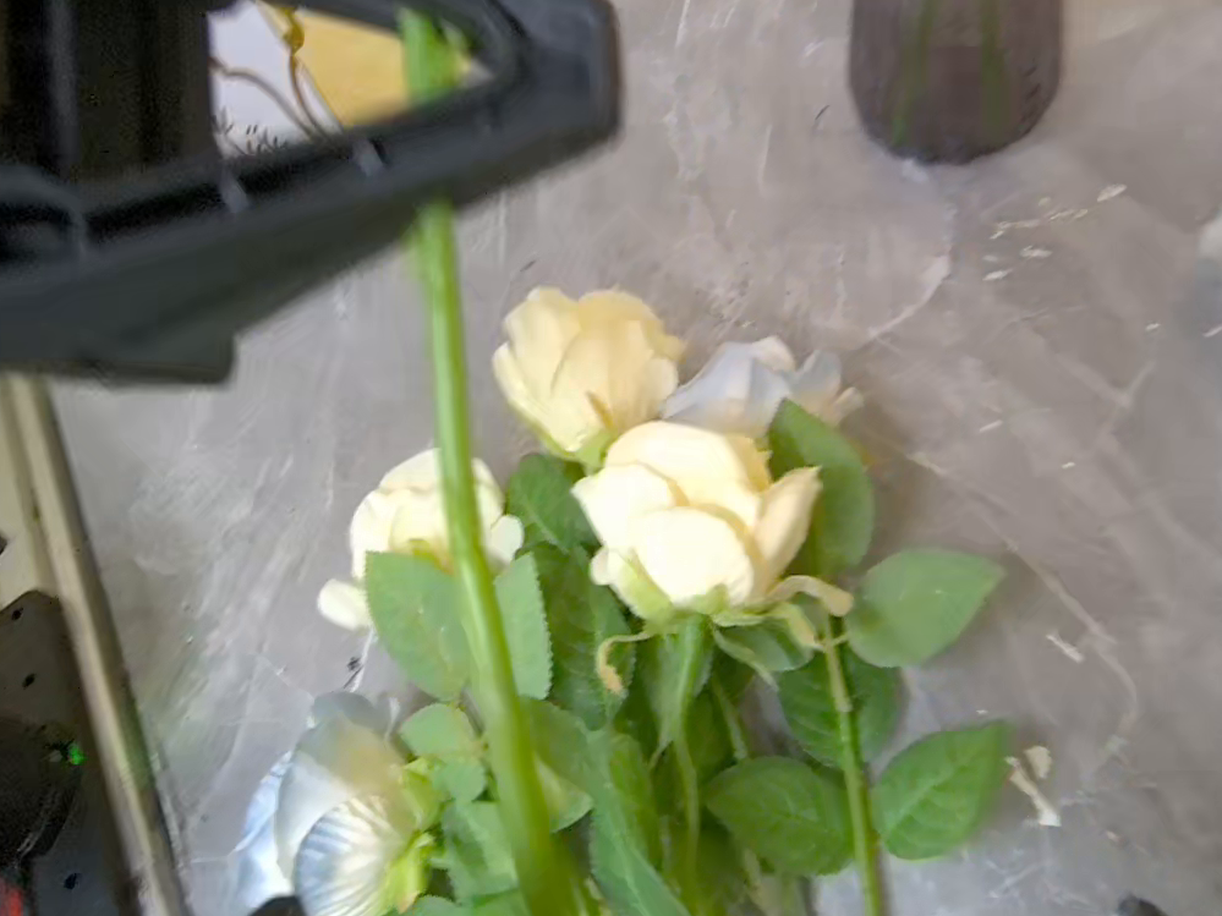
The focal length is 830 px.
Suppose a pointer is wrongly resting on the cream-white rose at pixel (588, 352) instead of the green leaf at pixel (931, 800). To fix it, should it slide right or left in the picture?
right
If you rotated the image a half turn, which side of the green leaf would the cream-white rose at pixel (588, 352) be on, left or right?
right
